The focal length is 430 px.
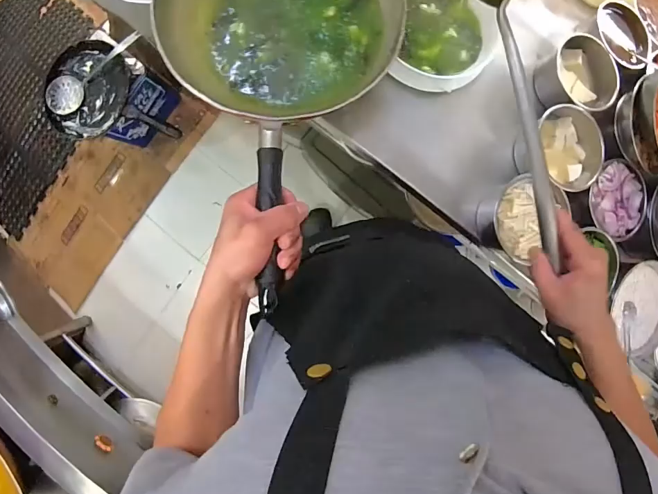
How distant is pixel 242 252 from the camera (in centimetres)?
36.9

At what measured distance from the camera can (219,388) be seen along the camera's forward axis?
1.252ft

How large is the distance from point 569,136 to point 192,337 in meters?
0.57

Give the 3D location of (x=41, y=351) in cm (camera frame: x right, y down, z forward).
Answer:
(-73.4, 30.5, 91.0)

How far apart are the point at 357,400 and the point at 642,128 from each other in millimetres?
559

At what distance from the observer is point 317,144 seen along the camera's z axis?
1.01 meters

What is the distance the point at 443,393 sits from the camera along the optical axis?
0.762 feet

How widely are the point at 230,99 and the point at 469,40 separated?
0.35 meters

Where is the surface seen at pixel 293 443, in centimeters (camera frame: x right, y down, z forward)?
(-1.9, 10.5, 21.1)

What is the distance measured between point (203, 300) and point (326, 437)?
7.93 inches

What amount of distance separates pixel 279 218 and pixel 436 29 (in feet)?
1.23

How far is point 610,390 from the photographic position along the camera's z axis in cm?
35.5

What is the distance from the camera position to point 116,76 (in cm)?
98.9

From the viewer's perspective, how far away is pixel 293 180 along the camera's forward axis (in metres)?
1.41

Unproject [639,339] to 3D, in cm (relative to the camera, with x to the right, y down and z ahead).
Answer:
(49.9, 17.7, 56.0)

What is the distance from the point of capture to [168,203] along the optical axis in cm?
137.4

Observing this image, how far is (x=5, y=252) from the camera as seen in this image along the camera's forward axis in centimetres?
133.5

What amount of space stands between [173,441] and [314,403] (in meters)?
0.23

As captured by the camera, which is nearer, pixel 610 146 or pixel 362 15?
pixel 362 15
